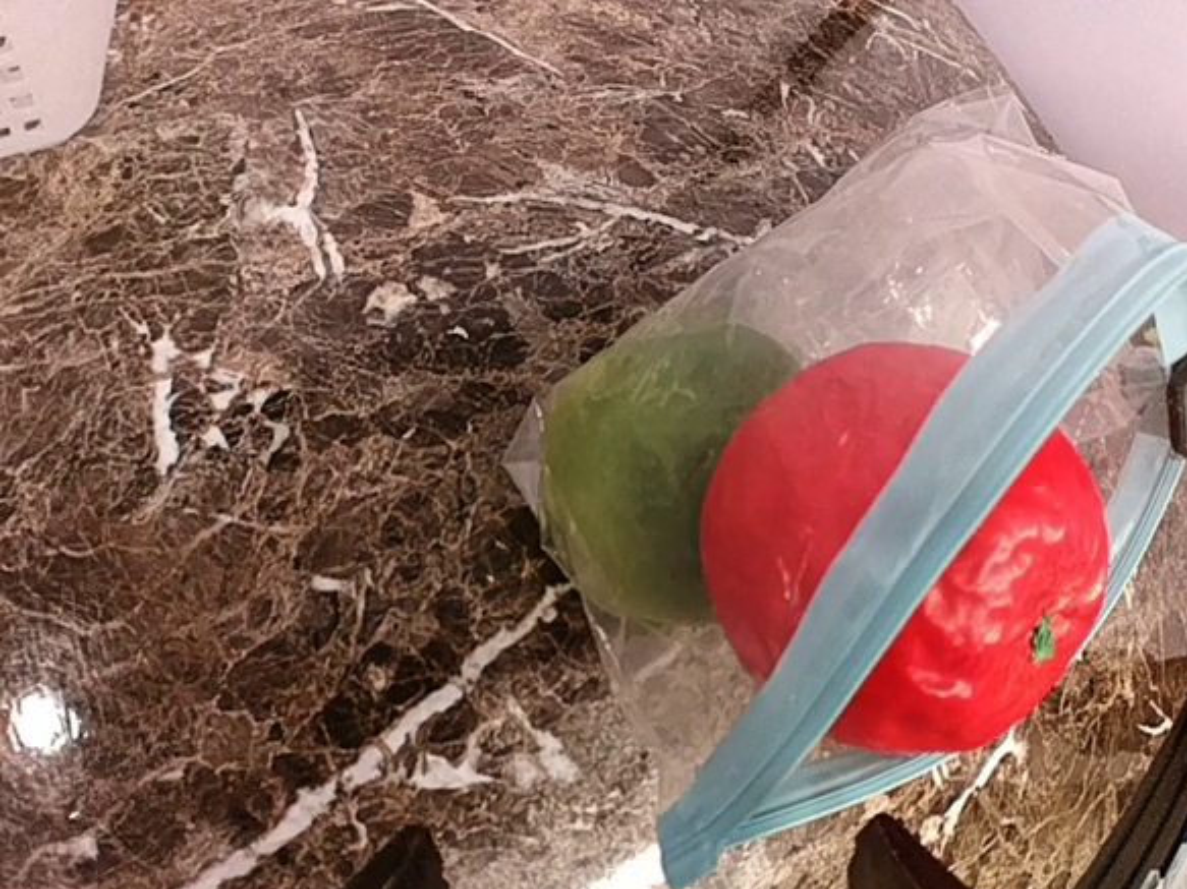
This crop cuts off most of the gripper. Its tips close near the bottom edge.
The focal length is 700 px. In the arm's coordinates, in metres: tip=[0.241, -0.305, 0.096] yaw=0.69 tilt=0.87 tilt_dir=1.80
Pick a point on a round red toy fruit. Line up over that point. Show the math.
Round red toy fruit: pixel (992, 637)
Spot straight below the gripper: (497, 800)
Gap right in the image ≈ 0.041 m
Gap up in the image ≈ 0.030 m
Image right, in the arm's axes = (cos(yaw), sin(yaw)) = (cos(0.69), sin(0.69)) = (0.771, 0.637)
Image up, in the arm's axes = (-sin(yaw), cos(yaw)) = (-0.637, 0.771)
Move = gap right · image right + gap up · image up = 0.041 · (0.771, 0.637) + 0.030 · (-0.637, 0.771) = (0.013, 0.049) m
Target = tip + move = (0.241, -0.305) + (0.013, 0.049) = (0.254, -0.256) m
Distance to move = √(0.013² + 0.049²) = 0.051 m
Lined up already (within 0.02 m)? 0.051 ≥ 0.02, so no
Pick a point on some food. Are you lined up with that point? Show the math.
Food: pixel (640, 424)
Spot straight below the gripper: (497, 800)
Gap right in the image ≈ 0.012 m
Gap up in the image ≈ 0.080 m
Image right, in the arm's axes = (cos(yaw), sin(yaw)) = (cos(0.69), sin(0.69)) = (0.771, 0.637)
Image up, in the arm's axes = (-sin(yaw), cos(yaw)) = (-0.637, 0.771)
Move = gap right · image right + gap up · image up = 0.012 · (0.771, 0.637) + 0.080 · (-0.637, 0.771) = (-0.042, 0.069) m
Target = tip + move = (0.241, -0.305) + (-0.042, 0.069) = (0.199, -0.236) m
Distance to move = √((-0.042)² + 0.069²) = 0.081 m
Lined up (within 0.02 m)? 0.081 ≥ 0.02, so no
